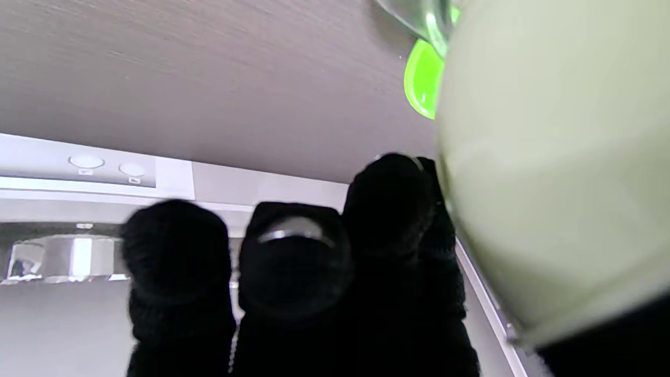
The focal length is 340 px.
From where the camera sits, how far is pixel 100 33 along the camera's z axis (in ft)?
0.778

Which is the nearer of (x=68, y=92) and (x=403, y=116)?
(x=68, y=92)

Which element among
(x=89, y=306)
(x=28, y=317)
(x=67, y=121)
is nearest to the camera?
(x=28, y=317)

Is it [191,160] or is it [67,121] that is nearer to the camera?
[67,121]

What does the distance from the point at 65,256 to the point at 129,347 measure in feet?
0.325

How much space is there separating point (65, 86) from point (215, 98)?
4.68 inches

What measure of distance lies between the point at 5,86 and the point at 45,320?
0.190 metres

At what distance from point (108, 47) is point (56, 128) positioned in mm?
133

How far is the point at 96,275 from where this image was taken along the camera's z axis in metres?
0.295

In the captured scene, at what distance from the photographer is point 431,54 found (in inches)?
9.19

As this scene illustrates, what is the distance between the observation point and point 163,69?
0.279 metres

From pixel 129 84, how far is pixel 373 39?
20.9 centimetres

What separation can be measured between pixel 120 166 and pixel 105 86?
110 mm

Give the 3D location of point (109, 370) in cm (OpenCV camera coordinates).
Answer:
(-18.2, 14.6, 26.3)

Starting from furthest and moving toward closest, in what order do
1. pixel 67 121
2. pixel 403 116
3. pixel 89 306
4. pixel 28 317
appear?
pixel 403 116 → pixel 67 121 → pixel 89 306 → pixel 28 317

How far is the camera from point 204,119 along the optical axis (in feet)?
1.144

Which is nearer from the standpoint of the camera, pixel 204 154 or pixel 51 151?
pixel 51 151

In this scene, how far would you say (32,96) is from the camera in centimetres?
28.0

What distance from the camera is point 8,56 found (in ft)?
0.787

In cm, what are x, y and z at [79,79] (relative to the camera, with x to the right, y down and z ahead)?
(-20.7, -8.9, 27.2)

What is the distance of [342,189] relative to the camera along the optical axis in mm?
560

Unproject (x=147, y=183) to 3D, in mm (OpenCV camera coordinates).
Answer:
(-208, -6, 373)

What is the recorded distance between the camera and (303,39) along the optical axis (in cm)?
27.4
